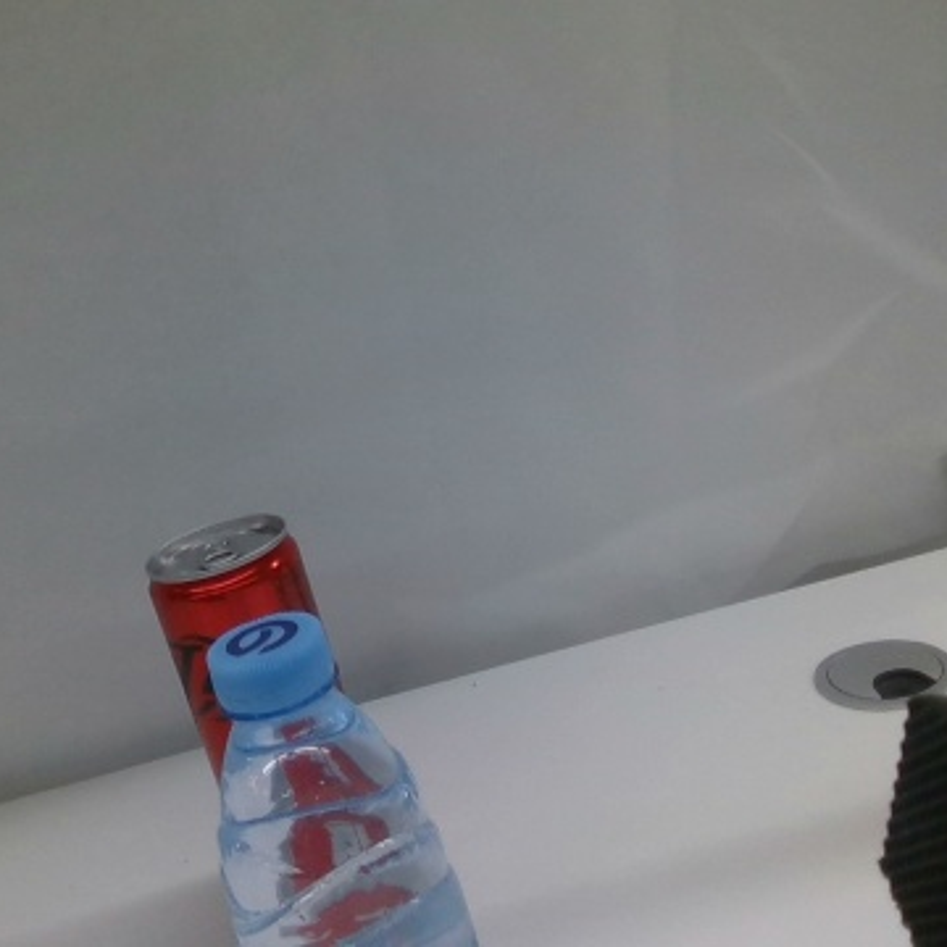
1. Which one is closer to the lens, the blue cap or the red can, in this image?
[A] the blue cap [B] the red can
[A]
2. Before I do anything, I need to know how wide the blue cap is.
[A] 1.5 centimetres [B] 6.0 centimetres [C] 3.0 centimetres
[C]
